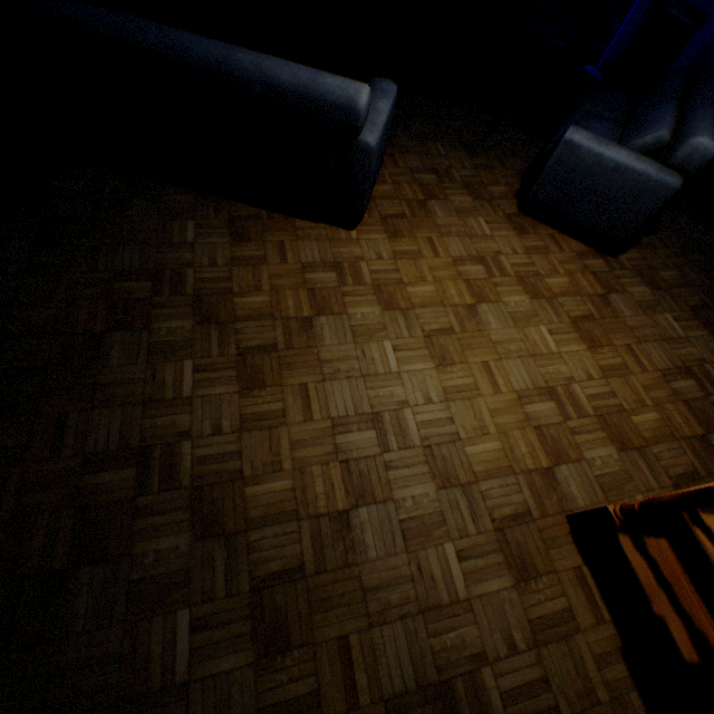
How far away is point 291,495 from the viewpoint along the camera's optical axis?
6.01 feet

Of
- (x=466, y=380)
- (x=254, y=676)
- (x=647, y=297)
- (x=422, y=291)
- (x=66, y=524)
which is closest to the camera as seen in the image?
(x=254, y=676)

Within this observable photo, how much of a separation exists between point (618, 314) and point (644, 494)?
4.88ft

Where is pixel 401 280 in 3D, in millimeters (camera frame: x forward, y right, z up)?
(2752, 340, 589)

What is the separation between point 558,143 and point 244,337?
9.60 feet

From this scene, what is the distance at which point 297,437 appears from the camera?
78.4 inches

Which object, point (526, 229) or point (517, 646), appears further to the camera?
point (526, 229)

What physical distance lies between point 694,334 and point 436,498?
273 cm

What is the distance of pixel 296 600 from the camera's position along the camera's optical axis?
161 cm

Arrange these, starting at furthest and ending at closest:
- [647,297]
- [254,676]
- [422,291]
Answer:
1. [647,297]
2. [422,291]
3. [254,676]

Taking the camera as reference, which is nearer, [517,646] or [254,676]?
[254,676]

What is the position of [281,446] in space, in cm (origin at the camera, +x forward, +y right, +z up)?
(195, -41, -49)

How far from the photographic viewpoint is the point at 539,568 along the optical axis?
1833mm

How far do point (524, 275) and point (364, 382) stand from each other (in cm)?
179

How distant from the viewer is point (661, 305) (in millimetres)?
3078

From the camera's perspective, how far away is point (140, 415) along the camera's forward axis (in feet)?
6.31

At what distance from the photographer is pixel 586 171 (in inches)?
115

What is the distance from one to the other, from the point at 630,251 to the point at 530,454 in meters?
2.58

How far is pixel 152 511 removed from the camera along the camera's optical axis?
170 centimetres

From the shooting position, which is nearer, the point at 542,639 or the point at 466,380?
the point at 542,639

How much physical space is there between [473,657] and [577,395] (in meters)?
1.69

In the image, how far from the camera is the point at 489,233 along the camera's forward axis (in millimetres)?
3229

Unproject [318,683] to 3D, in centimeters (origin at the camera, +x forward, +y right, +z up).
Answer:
(147, -16, -135)
